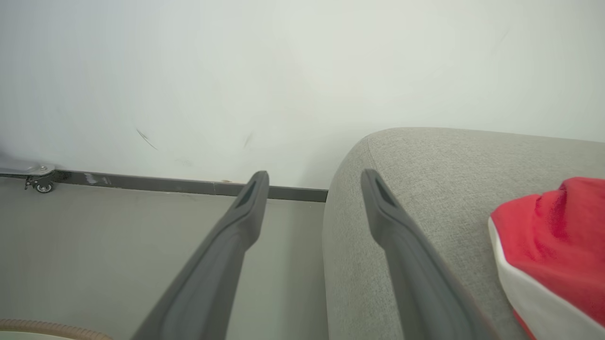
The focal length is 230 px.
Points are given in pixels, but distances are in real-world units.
dist the spot at pixel [72, 156] to the spot at pixel [468, 257]: 0.930 m
camera depth of the spot at pixel [468, 257]: 0.172 m
depth of the spot at pixel [528, 158]: 0.261 m
direct distance the spot at pixel [529, 160]–the spot at pixel [534, 208]: 0.150 m
relative depth the spot at pixel [294, 118] wrt the spot at pixel [529, 160]: 0.306 m
the spot at pixel [559, 83] vs the spot at pixel [72, 156] farther: the spot at pixel [72, 156]
viewer distance to the spot at pixel [534, 208]: 0.156 m
the spot at pixel [294, 118] → the spot at pixel [528, 158] length: 0.438 m
